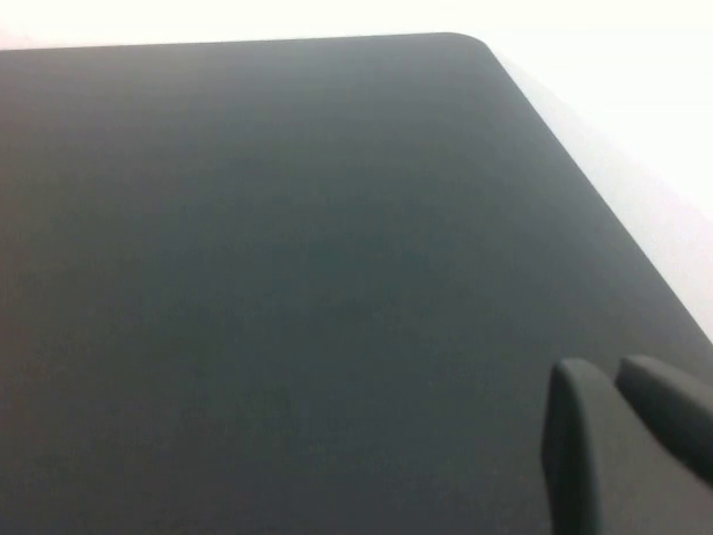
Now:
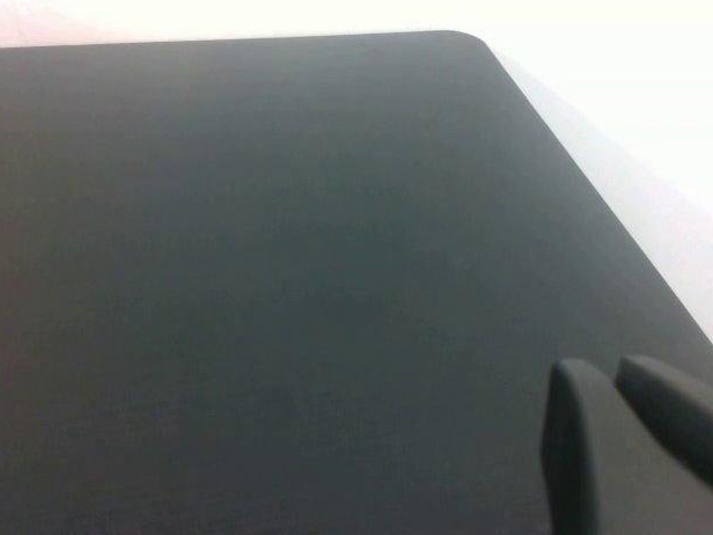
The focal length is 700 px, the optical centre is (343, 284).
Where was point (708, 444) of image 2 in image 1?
on the gripper
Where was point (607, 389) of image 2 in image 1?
on the gripper
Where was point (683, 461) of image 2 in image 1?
on the gripper
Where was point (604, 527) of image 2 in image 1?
on the gripper
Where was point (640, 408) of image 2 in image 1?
on the gripper
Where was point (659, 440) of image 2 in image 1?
on the gripper
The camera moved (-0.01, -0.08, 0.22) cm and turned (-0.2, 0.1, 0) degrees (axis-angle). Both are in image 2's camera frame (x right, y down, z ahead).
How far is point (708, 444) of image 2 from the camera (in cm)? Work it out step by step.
Same point in image 1: it moves with the camera, so can't triangulate
Depth by eye ~ 8.9 cm
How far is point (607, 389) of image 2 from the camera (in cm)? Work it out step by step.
Same point in image 1: it moves with the camera, so can't triangulate
Depth by eye ~ 10.3 cm
